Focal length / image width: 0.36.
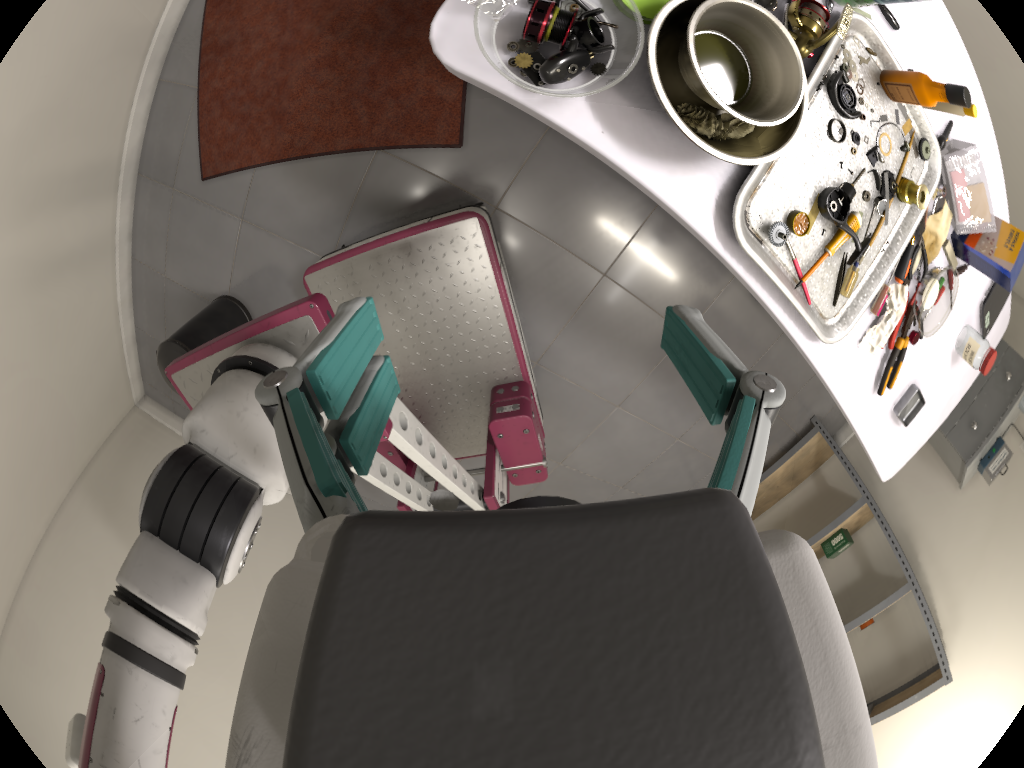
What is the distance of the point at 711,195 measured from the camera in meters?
0.304

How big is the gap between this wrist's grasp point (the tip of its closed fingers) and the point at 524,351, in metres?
0.940

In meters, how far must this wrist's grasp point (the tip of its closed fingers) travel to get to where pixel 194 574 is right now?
0.332

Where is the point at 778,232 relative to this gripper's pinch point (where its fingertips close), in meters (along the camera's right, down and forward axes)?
(0.288, -0.150, 0.169)

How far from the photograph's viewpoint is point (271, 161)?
82.9 centimetres

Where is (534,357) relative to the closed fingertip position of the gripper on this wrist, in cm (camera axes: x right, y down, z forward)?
(7.6, -7.9, 116.8)

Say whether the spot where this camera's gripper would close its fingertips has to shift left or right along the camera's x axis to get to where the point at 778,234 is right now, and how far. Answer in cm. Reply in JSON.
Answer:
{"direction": "right", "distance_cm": 28.7}

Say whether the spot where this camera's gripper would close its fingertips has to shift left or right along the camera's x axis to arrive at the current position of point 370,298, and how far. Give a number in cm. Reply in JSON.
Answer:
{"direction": "left", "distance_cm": 5.6}

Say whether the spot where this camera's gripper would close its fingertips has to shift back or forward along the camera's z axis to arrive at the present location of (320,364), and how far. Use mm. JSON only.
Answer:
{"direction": "back", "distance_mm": 42}

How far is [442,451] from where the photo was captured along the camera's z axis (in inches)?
29.41

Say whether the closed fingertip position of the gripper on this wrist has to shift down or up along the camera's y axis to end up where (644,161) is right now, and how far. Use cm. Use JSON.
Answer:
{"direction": "up", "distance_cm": 19.8}

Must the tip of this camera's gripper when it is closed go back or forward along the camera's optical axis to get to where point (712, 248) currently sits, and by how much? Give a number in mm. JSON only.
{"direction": "forward", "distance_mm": 211}

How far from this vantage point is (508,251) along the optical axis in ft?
3.502

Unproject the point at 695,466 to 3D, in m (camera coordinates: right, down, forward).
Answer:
(0.954, 0.429, 1.696)

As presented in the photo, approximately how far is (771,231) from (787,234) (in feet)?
0.085

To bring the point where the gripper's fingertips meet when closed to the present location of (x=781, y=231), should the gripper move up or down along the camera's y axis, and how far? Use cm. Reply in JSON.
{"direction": "up", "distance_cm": 15.2}

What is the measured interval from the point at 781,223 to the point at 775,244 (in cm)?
2.6

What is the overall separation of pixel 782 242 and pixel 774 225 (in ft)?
0.082

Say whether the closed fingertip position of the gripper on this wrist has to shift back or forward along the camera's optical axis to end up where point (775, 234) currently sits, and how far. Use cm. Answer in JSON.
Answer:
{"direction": "forward", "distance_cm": 17.2}

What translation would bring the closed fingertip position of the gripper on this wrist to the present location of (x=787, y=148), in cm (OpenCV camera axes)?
(24.7, -19.9, 8.3)
